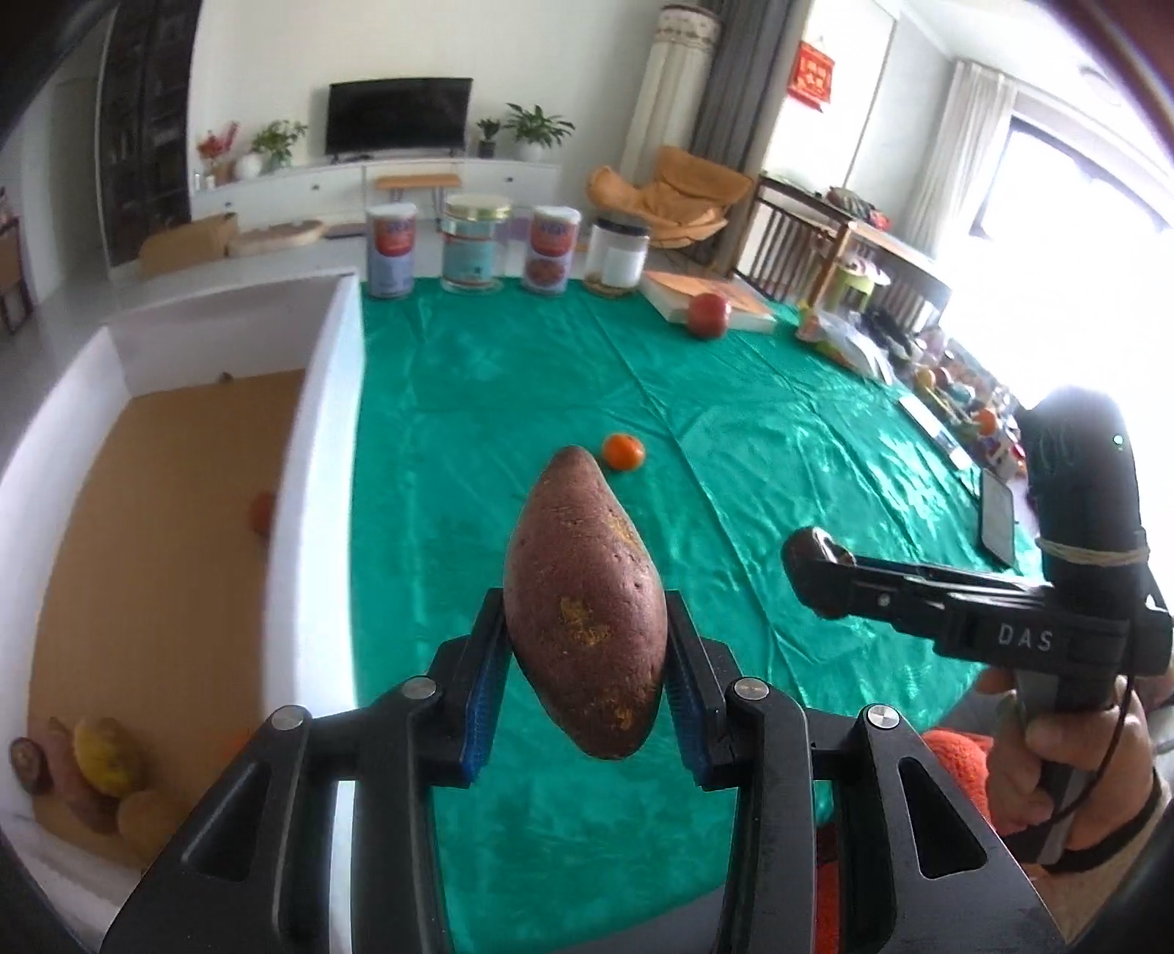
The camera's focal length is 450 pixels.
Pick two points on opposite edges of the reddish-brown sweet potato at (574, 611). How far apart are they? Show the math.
Physical size ≈ 3.7 cm
Opposite edges: (511, 639), (658, 575)
Apparent size = √((658 - 511)² + (639 - 575)²) = 160 px
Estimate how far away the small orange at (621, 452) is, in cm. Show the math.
Physical size ≈ 3.9 cm
Opposite edges: (599, 450), (646, 456)
Apparent size = √((646 - 599)² + (456 - 450)²) = 47 px
Depth = focal length · physical size / apparent size = 450 · 3.9 / 47 = 37.3 cm
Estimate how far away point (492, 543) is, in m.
0.307
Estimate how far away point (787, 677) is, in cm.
27.3
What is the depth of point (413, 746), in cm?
6.3
